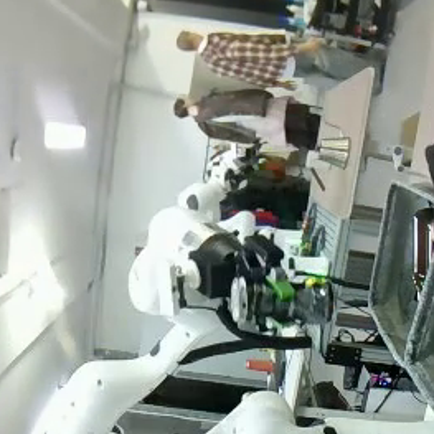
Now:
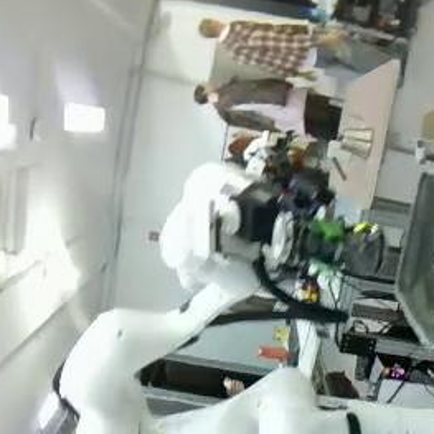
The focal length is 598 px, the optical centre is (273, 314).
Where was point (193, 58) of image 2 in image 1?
[173, 71]
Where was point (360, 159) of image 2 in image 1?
[338, 168]
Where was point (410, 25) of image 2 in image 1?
[387, 30]
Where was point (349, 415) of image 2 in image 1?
[327, 430]
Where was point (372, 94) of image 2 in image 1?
[348, 104]
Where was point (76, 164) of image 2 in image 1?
[58, 182]
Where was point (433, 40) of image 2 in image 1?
[410, 45]
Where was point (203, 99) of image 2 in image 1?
[183, 113]
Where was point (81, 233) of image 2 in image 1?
[65, 252]
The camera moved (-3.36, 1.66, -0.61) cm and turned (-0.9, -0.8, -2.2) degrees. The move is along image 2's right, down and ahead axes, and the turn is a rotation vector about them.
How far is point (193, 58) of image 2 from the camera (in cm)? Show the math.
In image 1: (173, 71)
Lens distortion: too large to triangulate
Depth ≈ 555.8 cm
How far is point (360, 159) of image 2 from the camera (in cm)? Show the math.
In image 1: (338, 168)
Lens distortion: too large to triangulate
Depth ≈ 237.0 cm
